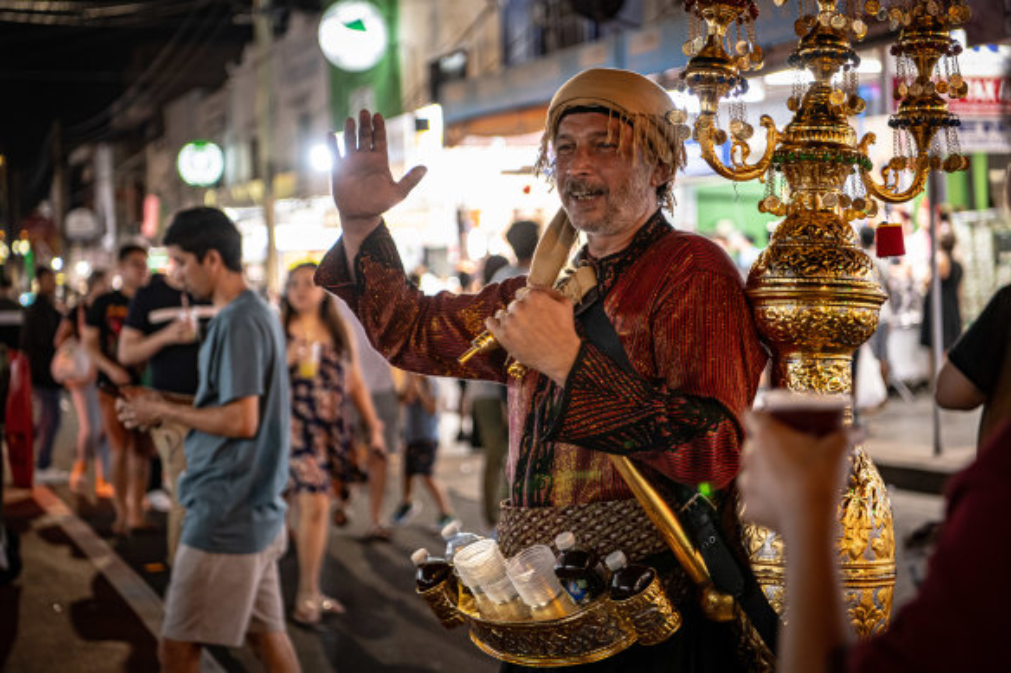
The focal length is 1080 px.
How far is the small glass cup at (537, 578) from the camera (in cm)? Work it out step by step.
Edges: (523, 549), (555, 619)
Real size ≈ 16.4 cm
Size in pixels = √((555 - 523)² + (619 - 549)²) = 77 px
Distance from the camera = focal length · real size / size in pixels = 1080 · 16.4 / 77 = 230.0 cm
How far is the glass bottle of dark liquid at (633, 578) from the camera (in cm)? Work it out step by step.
Edges: (609, 575), (655, 575)
Real size ≈ 9.6 cm
Size in pixels = 655 - 609 = 46 px
Distance from the camera = focal length · real size / size in pixels = 1080 · 9.6 / 46 = 225.4 cm
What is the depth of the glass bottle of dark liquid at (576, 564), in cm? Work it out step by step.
Edges: (559, 534), (595, 599)
Real size ≈ 15.6 cm
Size in pixels = √((595 - 559)² + (599 - 534)²) = 74 px
Distance from the camera = focal length · real size / size in pixels = 1080 · 15.6 / 74 = 227.7 cm
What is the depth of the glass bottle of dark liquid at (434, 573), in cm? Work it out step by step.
Edges: (420, 548), (420, 593)
Real size ≈ 10.4 cm
Size in pixels = 593 - 548 = 45 px
Distance from the camera = focal length · real size / size in pixels = 1080 · 10.4 / 45 = 249.6 cm
